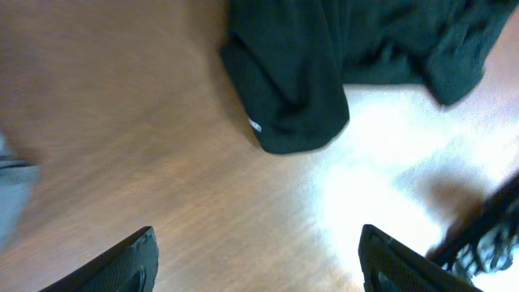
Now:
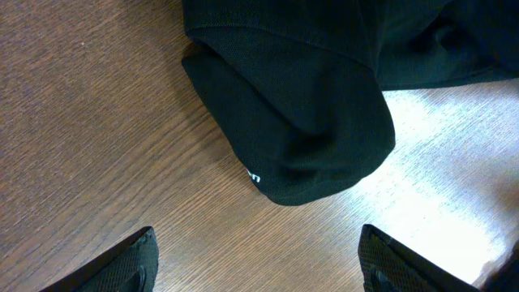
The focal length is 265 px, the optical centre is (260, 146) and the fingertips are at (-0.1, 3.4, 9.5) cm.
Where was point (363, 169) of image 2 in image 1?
[328, 136]
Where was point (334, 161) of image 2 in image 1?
[308, 125]
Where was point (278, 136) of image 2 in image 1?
[274, 103]
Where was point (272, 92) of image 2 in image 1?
[273, 73]
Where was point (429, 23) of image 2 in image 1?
[375, 47]
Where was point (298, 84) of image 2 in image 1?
[289, 69]
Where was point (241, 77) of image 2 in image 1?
[256, 62]
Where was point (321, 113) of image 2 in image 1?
[302, 90]
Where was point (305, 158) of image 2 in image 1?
[289, 120]
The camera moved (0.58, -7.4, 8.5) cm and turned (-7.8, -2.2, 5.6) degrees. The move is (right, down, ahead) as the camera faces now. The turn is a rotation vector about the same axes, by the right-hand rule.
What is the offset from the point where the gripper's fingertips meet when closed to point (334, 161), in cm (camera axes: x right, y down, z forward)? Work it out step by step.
Same point in image 1: (308, 125)
Lens distortion: small
Without the rotation = (308, 125) rotated by (7.8, 2.2, -5.6) degrees = (316, 83)
Disparity in y = 83 - 161 = -78 px
Pixels from centre = 83 - 146 = -63 px
Depth = (focal length * move down - pixels from centre * move ahead) / disparity = (265 * (-7.4) - (-63) * 8.5) / (-78) = (-1961 - (-535.5)) / (-78) = -1425.5 / (-78) = 18.3 cm
Right of the camera = (x - centre x) * depth / focal length = (334 - 260) * 18.3 / 265 = 5.1 cm
Down from the camera = (y - centre y) * depth / focal length = (161 - 146) * 18.3 / 265 = 1.0 cm
Offset = (right, down, depth) - fingertips = (5.1, 1.0, 18.3) - (-0.1, 3.4, 9.5) = (5.2, -2.4, 8.8) cm
Between the fingers? no
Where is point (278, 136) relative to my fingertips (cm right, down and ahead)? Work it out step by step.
Same point in image 1: (274, 103)
Lens distortion: small
Without the rotation = (274, 103) rotated by (7.8, 2.2, -5.6) degrees = (279, 63)
Disparity in y = 63 - 136 = -73 px
Pixels from centre = 63 - 146 = -83 px
Depth = (focal length * move down - pixels from centre * move ahead) / disparity = (265 * (-7.4) - (-83) * 8.5) / (-73) = (-1961 - (-705.5)) / (-73) = -1255.5 / (-73) = 17.2 cm
Right of the camera = (x - centre x) * depth / focal length = (278 - 260) * 17.2 / 265 = 1.2 cm
Down from the camera = (y - centre y) * depth / focal length = (136 - 146) * 17.2 / 265 = -0.6 cm
Offset = (right, down, depth) - fingertips = (1.2, -0.6, 17.2) - (-0.1, 3.4, 9.5) = (1.3, -4.0, 7.7) cm
Between the fingers? no
